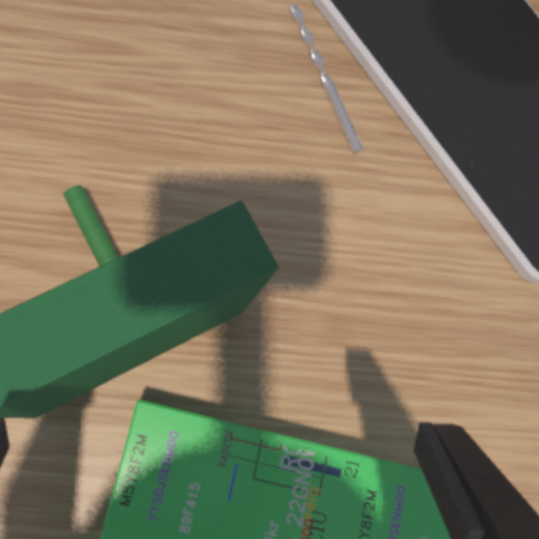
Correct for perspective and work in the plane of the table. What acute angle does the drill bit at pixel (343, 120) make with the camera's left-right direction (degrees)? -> 68°
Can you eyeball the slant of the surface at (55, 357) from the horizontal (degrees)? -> 0°
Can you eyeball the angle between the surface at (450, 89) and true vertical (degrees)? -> 90°
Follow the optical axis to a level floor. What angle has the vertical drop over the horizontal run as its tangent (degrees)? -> 72°
